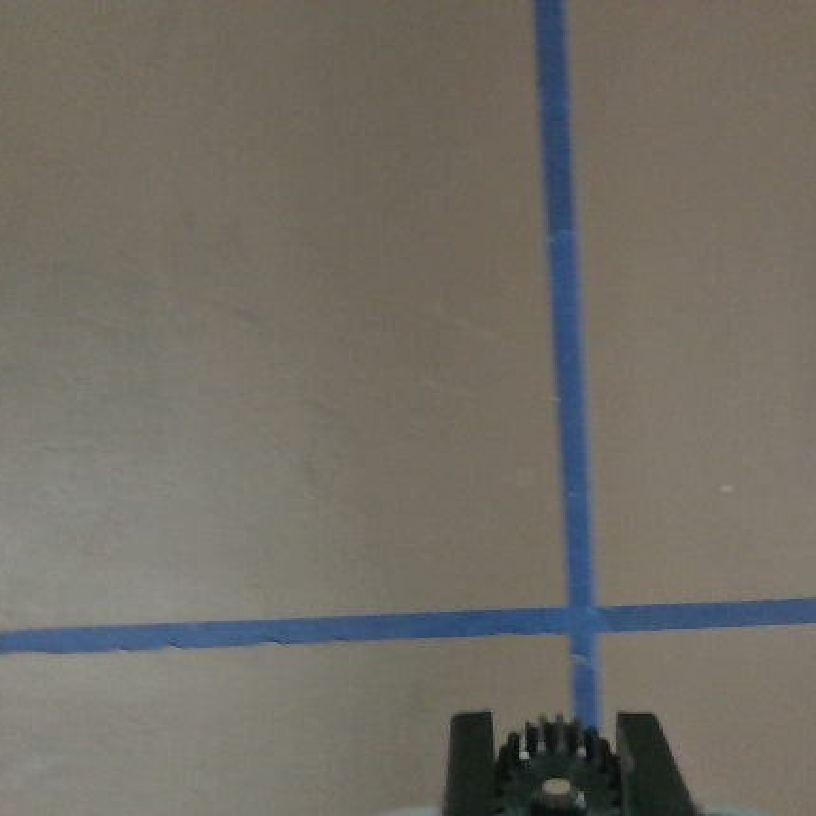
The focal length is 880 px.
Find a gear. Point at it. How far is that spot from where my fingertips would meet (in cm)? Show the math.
Where the fingertips would meet: pixel (553, 769), depth ≈ 16.0 cm
Gear: pixel (558, 769), depth ≈ 13.8 cm
Forward = object depth - fingertip depth = 13.8 - 16.0 = -2.2 cm
Right of the fingertips ≈ -0.1 cm
Down from the fingertips ≈ -0.8 cm
Total distance = sqrt(forward^2 + right^2 + down^2) = sqrt((-2.2)^2 + (-0.1)^2 + (-0.8)^2) = 2.3 cm
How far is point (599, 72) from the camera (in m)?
0.28
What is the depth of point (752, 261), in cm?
29.5
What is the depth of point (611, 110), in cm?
28.5
